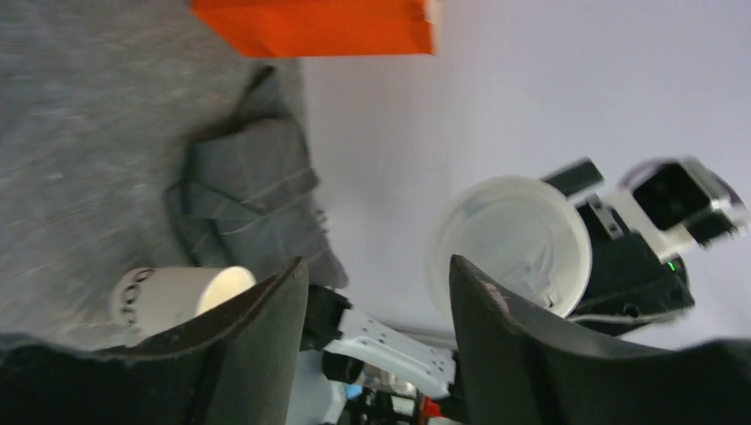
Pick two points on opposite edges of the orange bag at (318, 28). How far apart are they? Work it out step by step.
Physical size ≈ 27.0 cm
Edges: (212, 28), (437, 28)
Size in pixels = 437 - 212 = 225 px
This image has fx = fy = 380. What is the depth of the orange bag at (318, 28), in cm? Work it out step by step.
Distance from the camera = focal length · physical size / size in pixels = 380 · 27.0 / 225 = 45.6 cm
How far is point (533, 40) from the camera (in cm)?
62.4
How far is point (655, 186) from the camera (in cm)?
27.7
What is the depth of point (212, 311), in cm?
9.2
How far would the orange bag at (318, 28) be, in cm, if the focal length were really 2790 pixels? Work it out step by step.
Distance from the camera = focal length · physical size / size in pixels = 2790 · 27.0 / 225 = 334.8 cm
